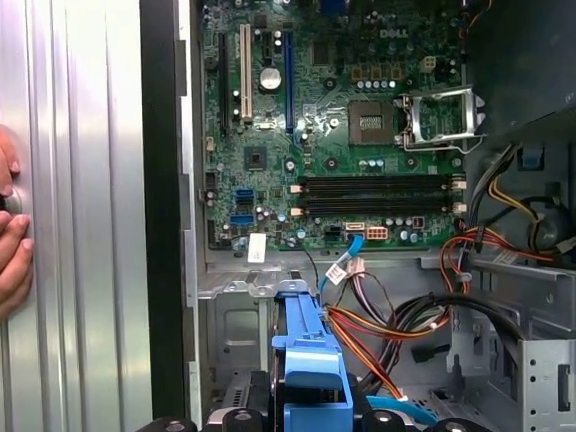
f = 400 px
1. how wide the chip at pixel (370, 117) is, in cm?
Roughly 4.0 cm
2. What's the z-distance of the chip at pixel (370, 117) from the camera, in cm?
Roughly 36.9 cm
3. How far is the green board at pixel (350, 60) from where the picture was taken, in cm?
Roughly 36.9 cm
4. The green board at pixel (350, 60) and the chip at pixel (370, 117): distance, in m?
Roughly 0.057 m
